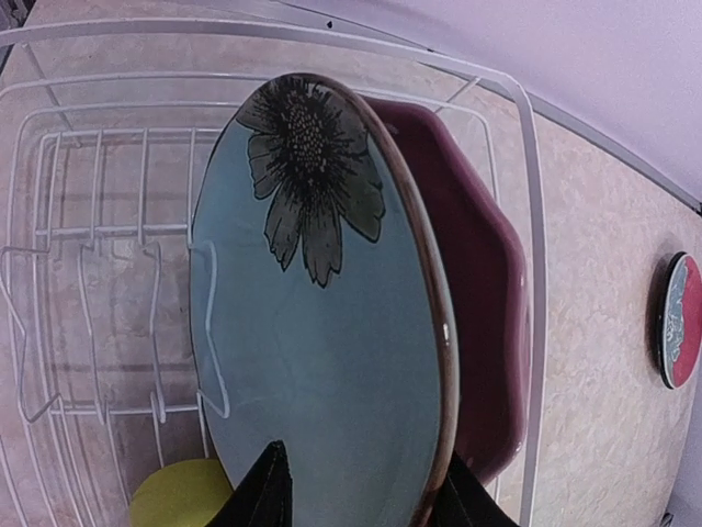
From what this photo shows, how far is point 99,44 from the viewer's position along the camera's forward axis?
21.3 cm

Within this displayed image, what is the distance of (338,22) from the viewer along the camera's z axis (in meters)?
0.288

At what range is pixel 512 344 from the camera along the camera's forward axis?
90 millimetres

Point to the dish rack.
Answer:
(534,251)

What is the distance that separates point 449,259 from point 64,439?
0.273m

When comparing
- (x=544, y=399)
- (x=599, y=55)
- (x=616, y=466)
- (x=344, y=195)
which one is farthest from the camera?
(x=616, y=466)

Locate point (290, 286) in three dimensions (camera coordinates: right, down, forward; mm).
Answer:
(-24, 8, 148)

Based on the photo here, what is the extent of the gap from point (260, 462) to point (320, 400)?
5.0cm

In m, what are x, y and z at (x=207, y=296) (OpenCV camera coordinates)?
(-0.081, 0.018, 0.209)

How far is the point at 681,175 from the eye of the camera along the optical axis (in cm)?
50.9

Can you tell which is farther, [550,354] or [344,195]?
[550,354]

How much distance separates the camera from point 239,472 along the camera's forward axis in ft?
0.582

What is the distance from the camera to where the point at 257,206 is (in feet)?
0.552

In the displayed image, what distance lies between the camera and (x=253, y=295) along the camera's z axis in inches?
6.77

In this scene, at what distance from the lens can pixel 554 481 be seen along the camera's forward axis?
1.196 ft

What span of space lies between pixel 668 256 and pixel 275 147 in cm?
65.1

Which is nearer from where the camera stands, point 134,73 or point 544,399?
point 134,73

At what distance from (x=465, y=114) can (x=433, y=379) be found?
314mm
